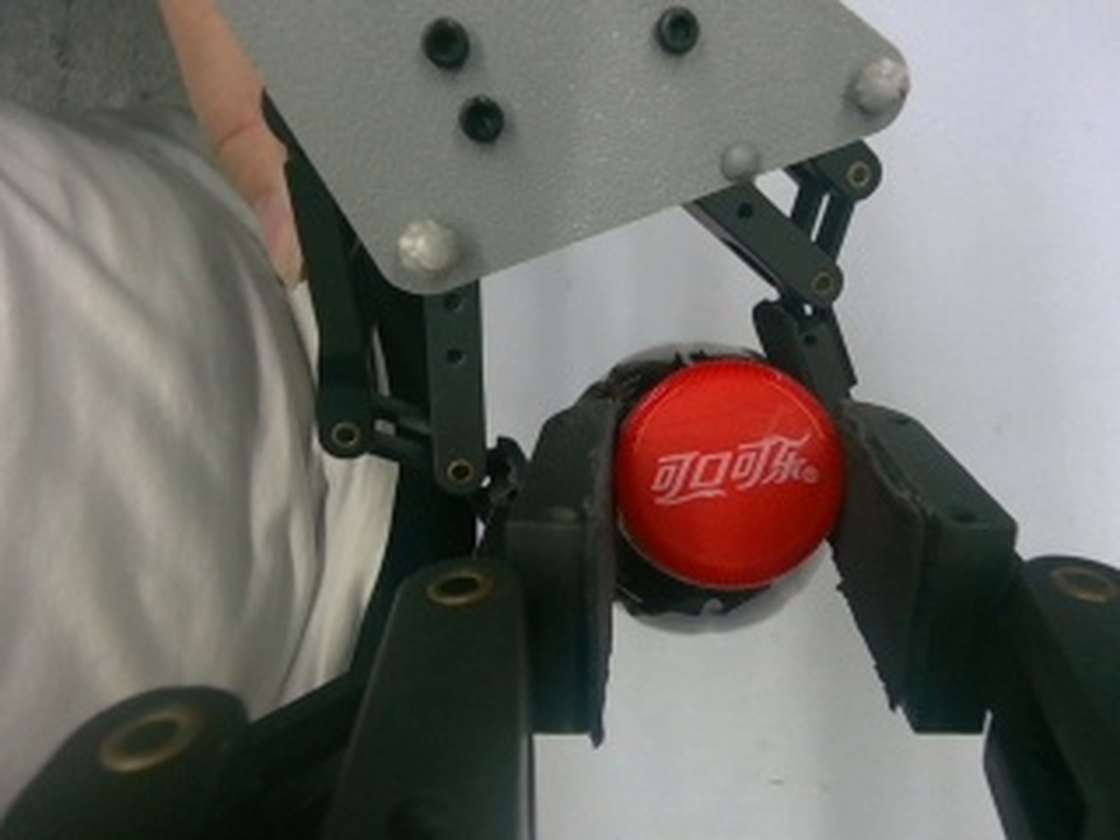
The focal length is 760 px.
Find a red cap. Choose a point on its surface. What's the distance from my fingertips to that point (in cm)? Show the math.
Where the fingertips would meet: at (715, 477), depth ≈ 11.2 cm
Red cap: at (722, 488), depth ≈ 9.9 cm
Ahead = object depth − fingertip depth = 9.9 − 11.2 = -1.3 cm
Right of the fingertips ≈ 0.0 cm
Down from the fingertips ≈ 0.0 cm
Total distance = √(ahead² + right² + down²) = √((-1.3)² + 0.0² + 0.0²) = 1.3 cm
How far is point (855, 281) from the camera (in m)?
0.324
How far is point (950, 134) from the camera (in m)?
0.330
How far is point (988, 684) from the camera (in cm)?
7.8
